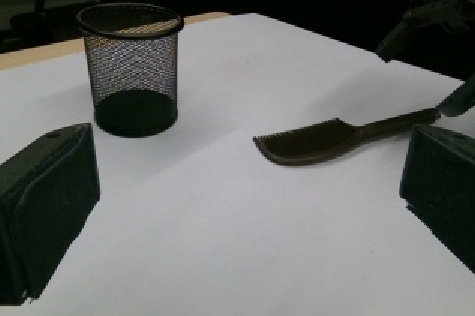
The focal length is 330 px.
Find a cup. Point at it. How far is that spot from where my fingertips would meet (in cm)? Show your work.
Where the fingertips would meet: pixel (258, 142), depth ≈ 11.2 cm
Cup: pixel (132, 69), depth ≈ 26.5 cm
Forward = object depth − fingertip depth = 26.5 − 11.2 = 15.3 cm
Right of the fingertips ≈ -8.9 cm
Down from the fingertips ≈ -5.6 cm
Distance = √(forward² + right² + down²) = √(15.3² + (-8.9)² + (-5.6)²) = 18.6 cm
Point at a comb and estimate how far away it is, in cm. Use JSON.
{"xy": [319, 140], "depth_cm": 32.1}
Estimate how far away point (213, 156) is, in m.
0.295
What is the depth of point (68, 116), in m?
0.321
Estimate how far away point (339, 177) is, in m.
0.288
